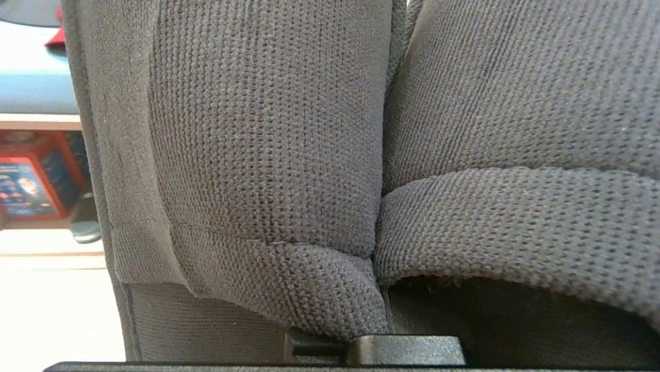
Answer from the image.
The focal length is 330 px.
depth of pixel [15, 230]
0.831 m
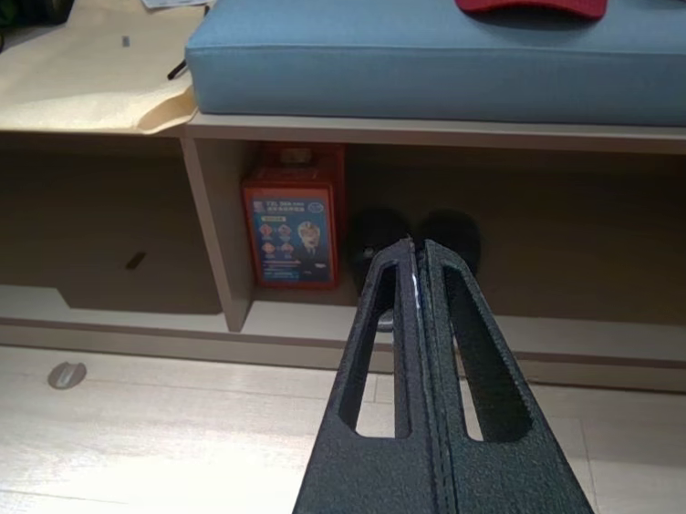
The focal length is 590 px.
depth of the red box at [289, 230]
0.907 m
